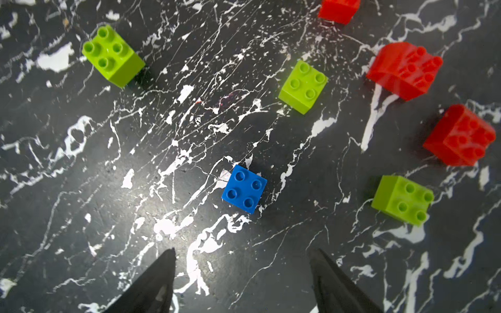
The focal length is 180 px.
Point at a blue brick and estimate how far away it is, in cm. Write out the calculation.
Position in the image: (244, 188)
Edges: (236, 206), (252, 172)
Apparent span = sqrt((252 - 236)**2 + (206 - 172)**2) = 38 px
Real span ~ 3.1 cm
Distance from the camera = focal length * real span / apparent span = 180 * 3.1 / 38 = 14.7 cm
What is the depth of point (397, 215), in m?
0.15
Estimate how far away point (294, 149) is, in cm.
17.5
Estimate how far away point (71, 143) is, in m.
0.18
